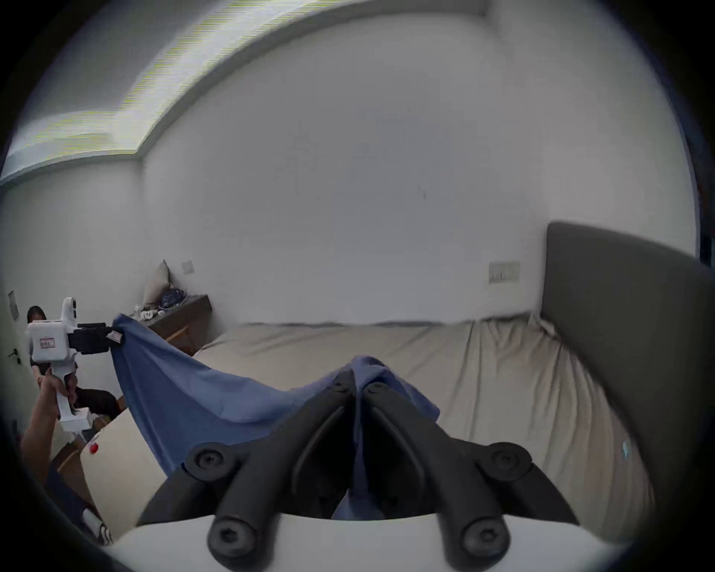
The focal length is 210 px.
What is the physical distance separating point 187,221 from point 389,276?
1.584 metres

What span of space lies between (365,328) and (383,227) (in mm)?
535

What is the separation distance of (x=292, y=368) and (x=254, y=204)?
3.062 feet

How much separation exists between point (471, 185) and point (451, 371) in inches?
31.69

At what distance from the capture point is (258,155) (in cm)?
98.6

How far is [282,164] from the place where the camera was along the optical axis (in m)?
0.977

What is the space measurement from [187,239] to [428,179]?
1.757m

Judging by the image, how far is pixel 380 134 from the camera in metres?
0.826

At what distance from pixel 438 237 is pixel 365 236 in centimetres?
35.3

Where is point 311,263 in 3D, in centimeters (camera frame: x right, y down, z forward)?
(-25.2, -12.3, 112.9)

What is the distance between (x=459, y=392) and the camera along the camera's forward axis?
0.593 m

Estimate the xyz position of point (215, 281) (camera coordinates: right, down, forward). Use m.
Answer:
(-1.071, -0.039, 1.364)

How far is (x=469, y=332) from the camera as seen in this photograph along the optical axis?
3.001 ft

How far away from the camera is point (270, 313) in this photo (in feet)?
4.311

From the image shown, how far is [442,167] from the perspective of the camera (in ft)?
2.683

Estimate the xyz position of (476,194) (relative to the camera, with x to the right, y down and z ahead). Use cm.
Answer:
(54.7, -42.3, 81.8)

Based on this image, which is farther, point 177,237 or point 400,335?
point 177,237

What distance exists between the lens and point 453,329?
3.178ft

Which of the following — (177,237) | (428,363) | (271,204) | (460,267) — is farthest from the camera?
(177,237)

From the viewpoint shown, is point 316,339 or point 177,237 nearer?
point 316,339

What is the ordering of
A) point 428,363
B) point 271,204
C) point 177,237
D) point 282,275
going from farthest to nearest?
1. point 177,237
2. point 282,275
3. point 271,204
4. point 428,363

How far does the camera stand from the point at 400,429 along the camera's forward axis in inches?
2.43

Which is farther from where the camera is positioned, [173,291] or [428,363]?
[173,291]
